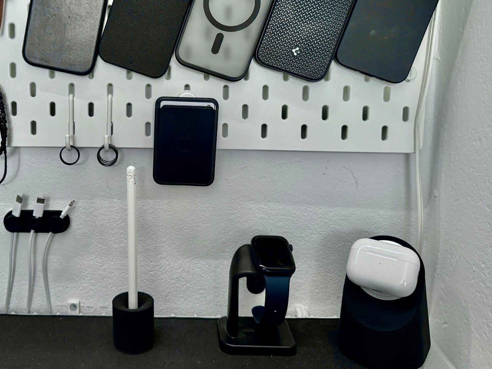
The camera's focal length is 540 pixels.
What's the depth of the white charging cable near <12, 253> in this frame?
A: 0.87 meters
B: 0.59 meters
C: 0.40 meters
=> B
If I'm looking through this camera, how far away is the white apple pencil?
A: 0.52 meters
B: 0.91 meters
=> A
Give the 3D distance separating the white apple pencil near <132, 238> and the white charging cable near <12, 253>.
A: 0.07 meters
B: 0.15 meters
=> B
